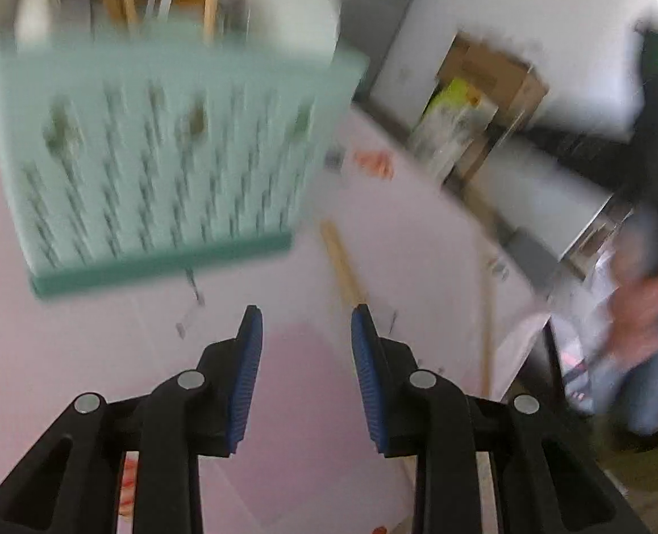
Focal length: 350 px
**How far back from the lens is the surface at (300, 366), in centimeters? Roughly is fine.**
Close to 21 centimeters.

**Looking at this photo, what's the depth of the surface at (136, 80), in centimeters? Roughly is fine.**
Roughly 12 centimeters.

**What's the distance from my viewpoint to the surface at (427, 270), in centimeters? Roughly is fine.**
33 centimeters.

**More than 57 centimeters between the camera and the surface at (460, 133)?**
yes

